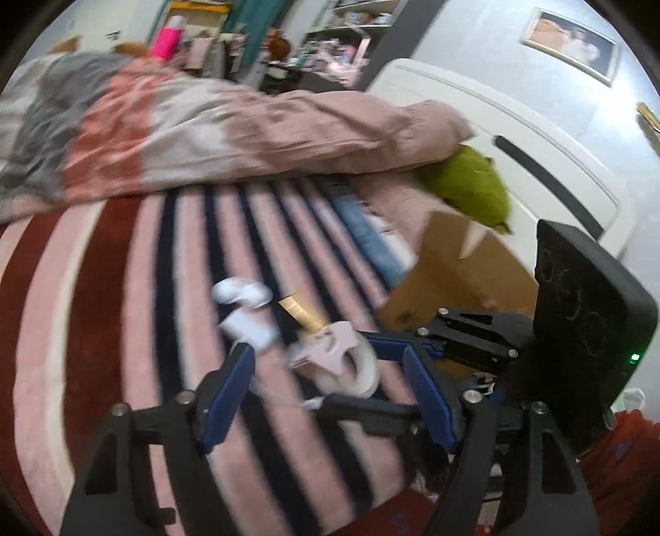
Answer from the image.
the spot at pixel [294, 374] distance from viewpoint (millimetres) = 251
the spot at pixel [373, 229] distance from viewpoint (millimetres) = 555
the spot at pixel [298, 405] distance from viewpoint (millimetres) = 228
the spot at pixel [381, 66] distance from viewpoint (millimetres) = 1105
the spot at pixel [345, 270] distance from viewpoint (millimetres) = 410
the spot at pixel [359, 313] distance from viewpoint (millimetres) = 356
